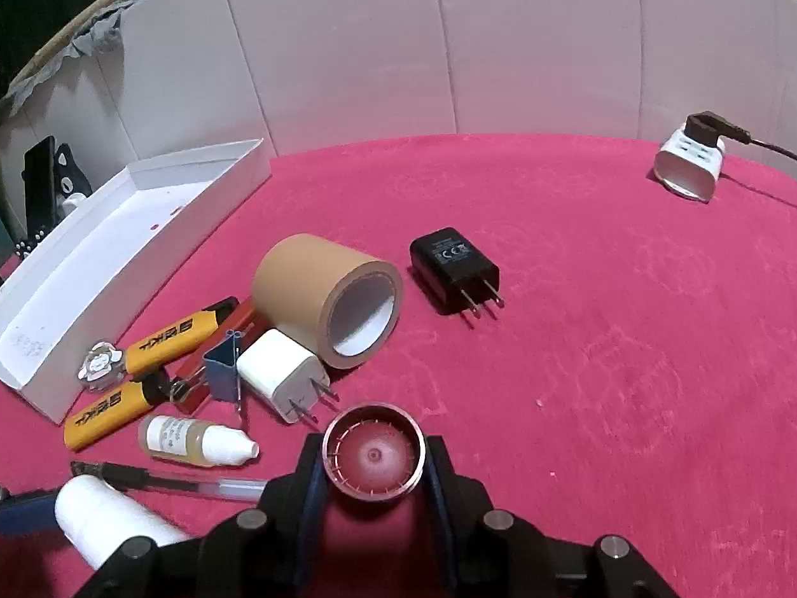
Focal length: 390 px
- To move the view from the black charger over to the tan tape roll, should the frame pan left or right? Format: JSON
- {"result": "left"}
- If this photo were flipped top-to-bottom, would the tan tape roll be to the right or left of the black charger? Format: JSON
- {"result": "left"}
